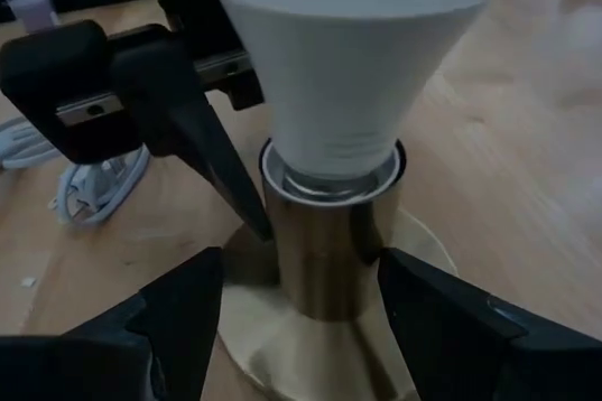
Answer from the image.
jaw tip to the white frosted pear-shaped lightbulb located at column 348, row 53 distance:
67 mm.
